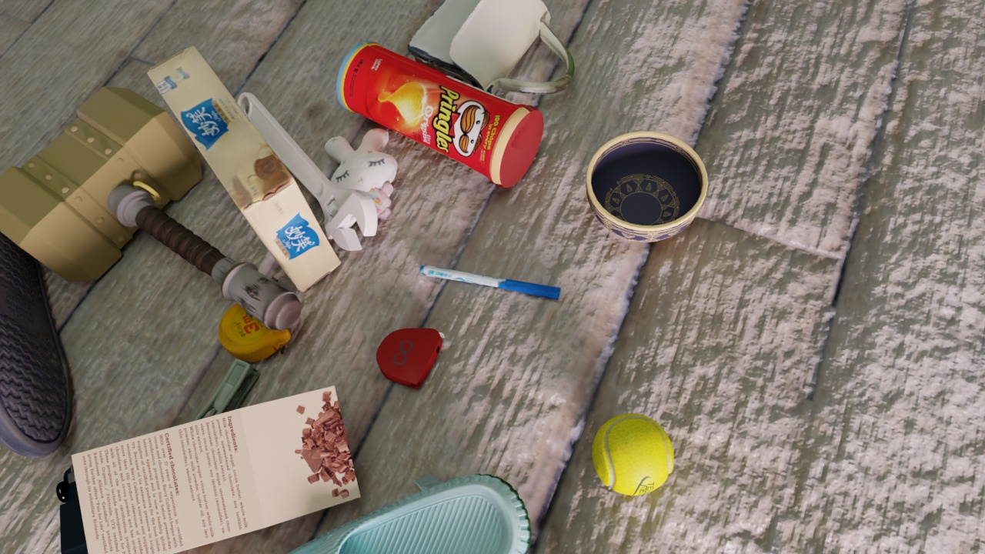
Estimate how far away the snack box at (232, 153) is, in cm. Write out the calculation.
Endpoints: (171, 59), (324, 277)
Actual span ≈ 26.2 cm
Span in the image = sqrt((324 - 171)^2 + (277 - 59)^2) = 266 px
Focal length ≈ 710 px
Distance from the camera = focal length * actual span / span in the image = 710 * 26.2 / 266 = 69.9 cm
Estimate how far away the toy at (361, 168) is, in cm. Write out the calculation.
Endpoints: (380, 128), (380, 219)
Actual span ≈ 9.7 cm
Span in the image = 219 - 128 = 91 px
Distance from the camera = focal length * actual span / span in the image = 710 * 9.7 / 91 = 75.7 cm
